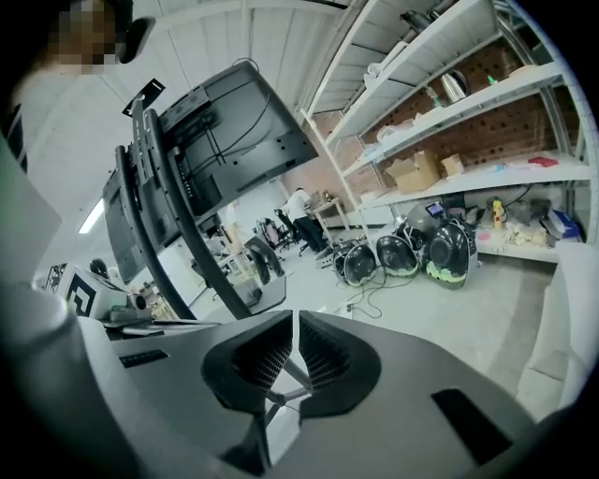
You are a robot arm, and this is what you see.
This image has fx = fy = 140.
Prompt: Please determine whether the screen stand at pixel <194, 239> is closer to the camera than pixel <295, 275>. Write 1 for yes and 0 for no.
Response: 1

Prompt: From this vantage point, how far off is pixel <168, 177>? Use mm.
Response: 319

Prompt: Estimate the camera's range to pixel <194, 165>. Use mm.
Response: 413

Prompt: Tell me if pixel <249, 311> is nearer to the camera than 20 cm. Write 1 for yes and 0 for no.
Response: 0

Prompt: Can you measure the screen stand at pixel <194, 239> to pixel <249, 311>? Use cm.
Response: 27.3

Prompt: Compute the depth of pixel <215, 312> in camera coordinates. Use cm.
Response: 59.6

